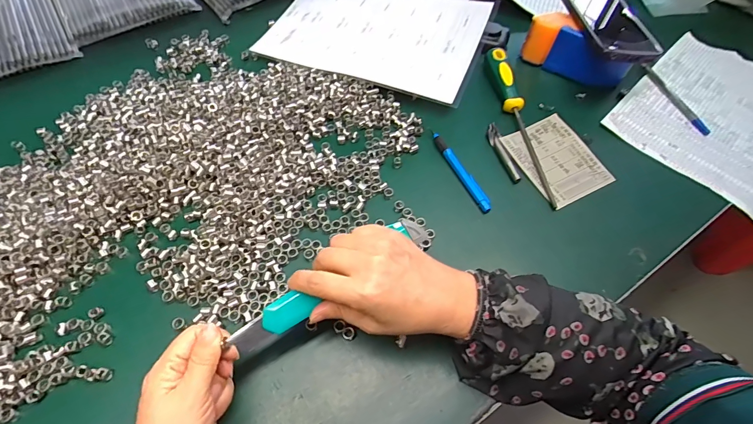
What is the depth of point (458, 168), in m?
0.423
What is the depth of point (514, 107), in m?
0.449
